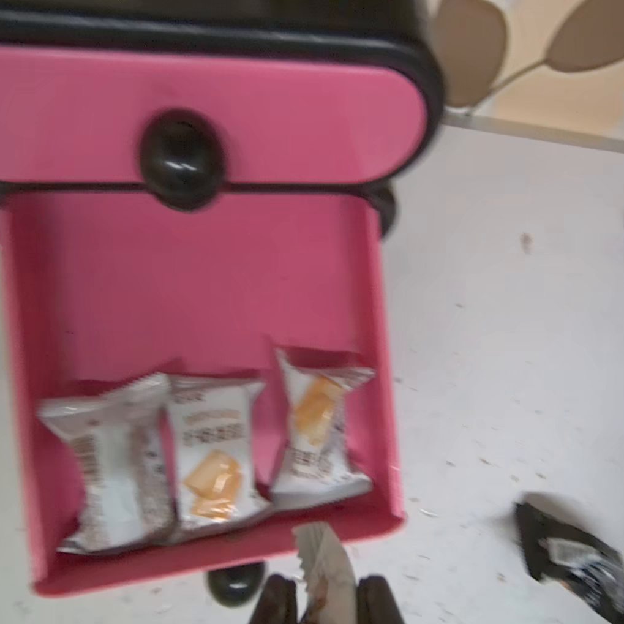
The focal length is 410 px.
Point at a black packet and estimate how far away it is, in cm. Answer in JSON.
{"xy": [567, 555], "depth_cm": 24.5}
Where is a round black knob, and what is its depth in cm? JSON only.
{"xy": [179, 152], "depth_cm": 13.3}
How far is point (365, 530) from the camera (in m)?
0.201
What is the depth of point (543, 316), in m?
0.326
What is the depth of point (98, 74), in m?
0.124
